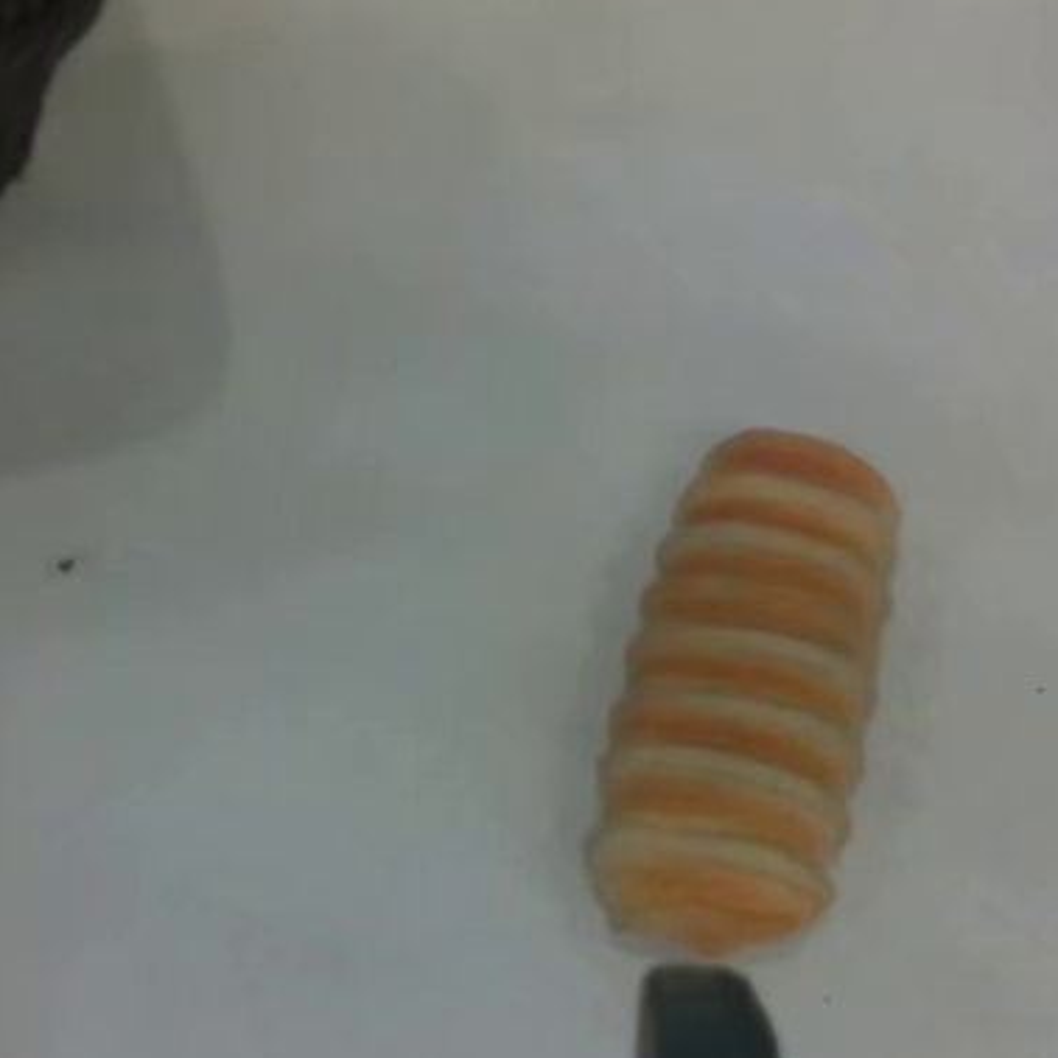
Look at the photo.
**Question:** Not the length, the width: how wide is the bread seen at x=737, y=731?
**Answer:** 6.1 cm or so.

